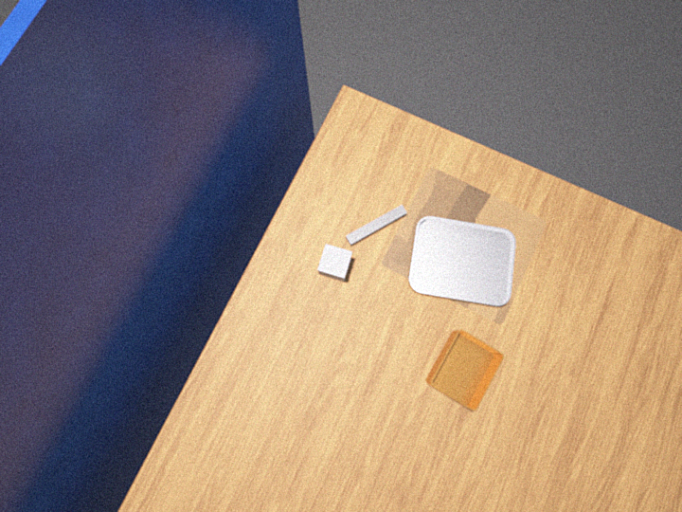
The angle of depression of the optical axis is 79 degrees.
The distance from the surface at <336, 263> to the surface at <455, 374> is 13 inches.
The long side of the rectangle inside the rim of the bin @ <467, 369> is 5 inches.
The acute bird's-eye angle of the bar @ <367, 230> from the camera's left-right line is 30 degrees.
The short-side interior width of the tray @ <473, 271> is 6 inches.
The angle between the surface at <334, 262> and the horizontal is 0 degrees.
